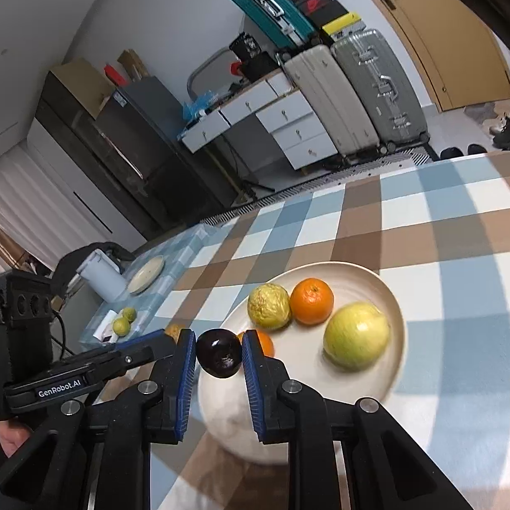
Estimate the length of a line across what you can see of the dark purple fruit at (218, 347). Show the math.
True span ≈ 2.5 cm
Endpoints: (217, 328), (220, 378)
Apparent span = sqrt((220 - 217)^2 + (378 - 328)^2) = 50 px
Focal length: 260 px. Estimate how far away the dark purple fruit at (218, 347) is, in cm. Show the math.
Distance from the camera = focal length * true span / apparent span = 260 * 2.5 / 50 = 13.0 cm
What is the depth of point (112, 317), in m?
0.850
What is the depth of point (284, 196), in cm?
166.3
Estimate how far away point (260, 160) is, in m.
2.116
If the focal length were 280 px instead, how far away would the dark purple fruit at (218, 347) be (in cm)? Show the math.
Distance from the camera = focal length * true span / apparent span = 280 * 2.5 / 50 = 14.0 cm
